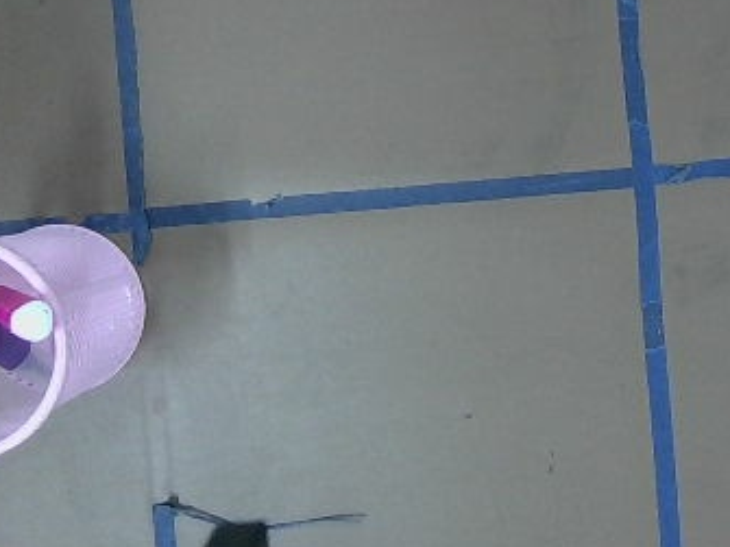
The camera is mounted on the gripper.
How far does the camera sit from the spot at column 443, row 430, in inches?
roughly 19.9 inches

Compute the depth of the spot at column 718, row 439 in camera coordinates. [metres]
roughly 0.487 metres

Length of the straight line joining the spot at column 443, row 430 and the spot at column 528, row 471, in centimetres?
roughly 4.6 centimetres

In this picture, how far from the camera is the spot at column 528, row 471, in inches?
roughly 19.8 inches

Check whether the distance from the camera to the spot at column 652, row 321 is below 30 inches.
yes

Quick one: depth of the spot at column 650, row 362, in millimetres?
roughly 487 millimetres

